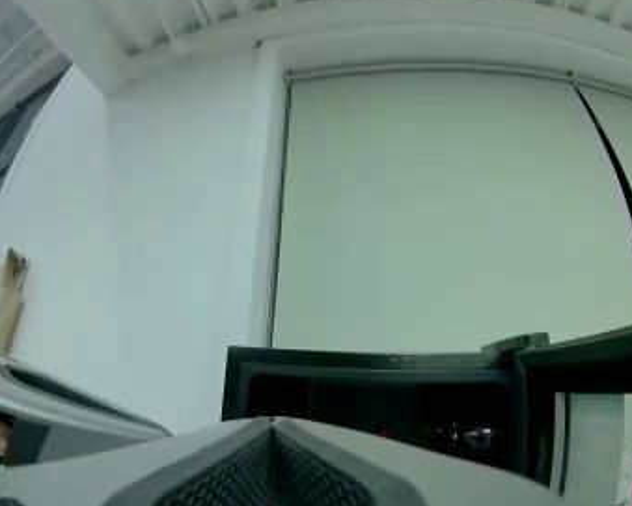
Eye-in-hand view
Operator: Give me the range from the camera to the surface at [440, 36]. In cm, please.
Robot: About 128 cm from the camera.
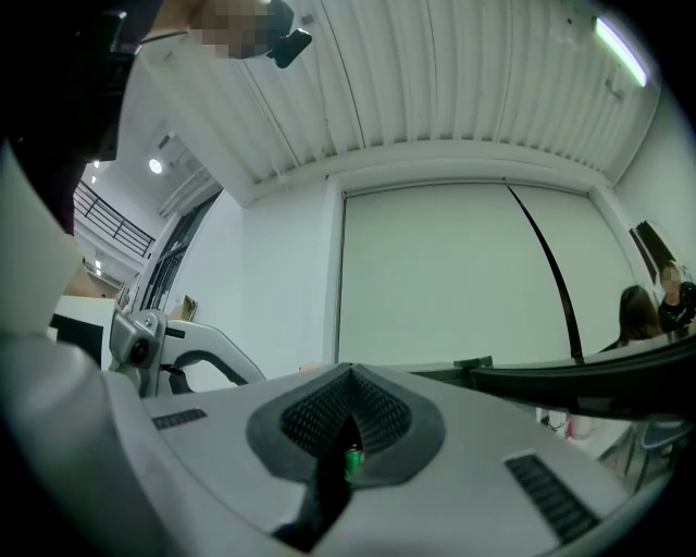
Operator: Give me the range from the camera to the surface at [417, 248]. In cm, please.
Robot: About 112 cm from the camera.
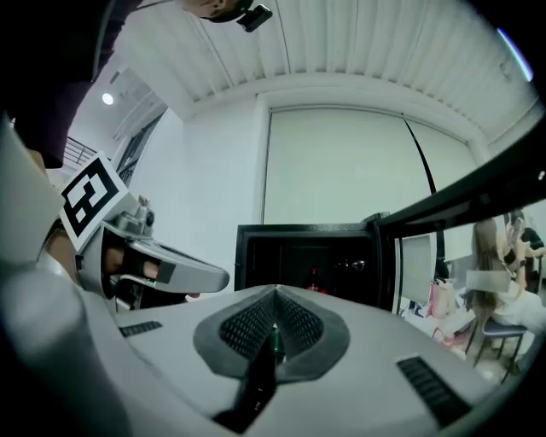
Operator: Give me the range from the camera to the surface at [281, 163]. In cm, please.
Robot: About 110 cm from the camera.
